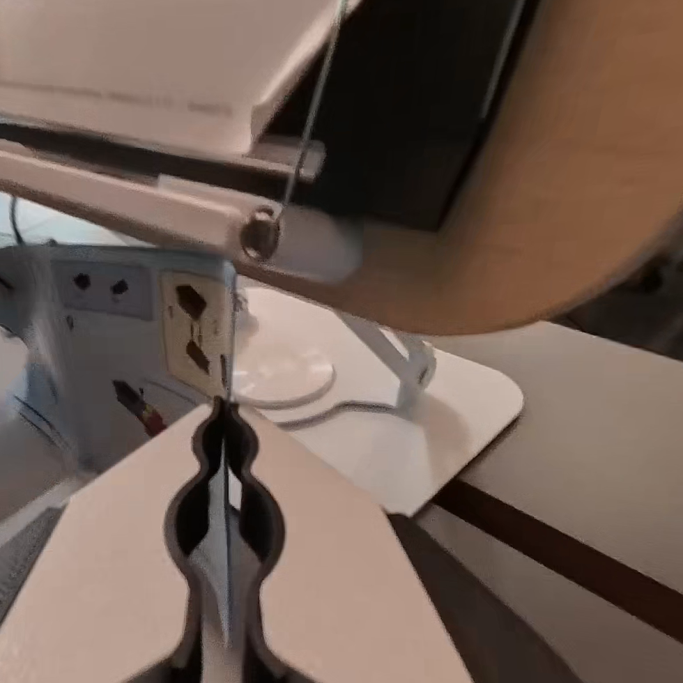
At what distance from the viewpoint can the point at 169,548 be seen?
7.8 centimetres

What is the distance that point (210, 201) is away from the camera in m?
0.150

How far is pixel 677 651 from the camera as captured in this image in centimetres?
20.0

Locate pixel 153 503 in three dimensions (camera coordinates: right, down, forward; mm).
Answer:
(-32, 27, 88)

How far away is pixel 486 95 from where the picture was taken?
127 millimetres

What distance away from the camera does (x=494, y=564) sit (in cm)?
22.6

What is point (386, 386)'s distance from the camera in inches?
12.43

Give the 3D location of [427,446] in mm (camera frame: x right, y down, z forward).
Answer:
(40, 53, 280)

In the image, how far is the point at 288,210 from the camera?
0.136 meters

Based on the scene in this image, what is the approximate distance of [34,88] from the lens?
208mm

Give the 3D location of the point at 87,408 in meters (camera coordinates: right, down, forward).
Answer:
(-0.110, 0.029, 0.226)

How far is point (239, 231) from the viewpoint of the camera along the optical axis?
141 millimetres
